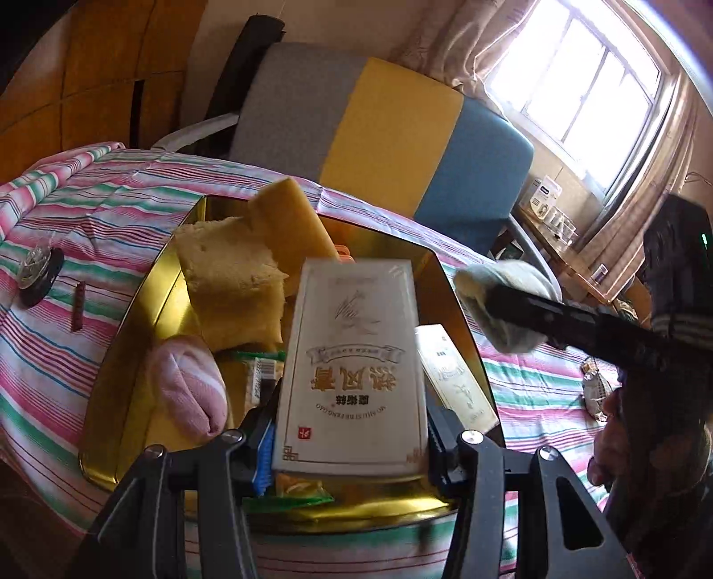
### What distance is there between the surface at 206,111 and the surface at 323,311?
144.1 cm

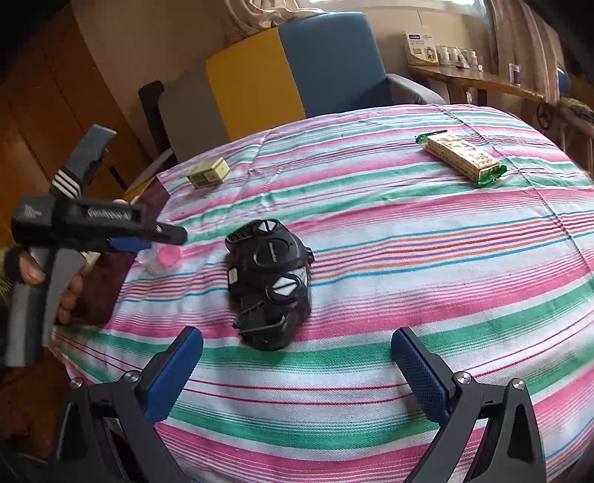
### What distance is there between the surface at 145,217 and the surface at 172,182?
36.0 cm

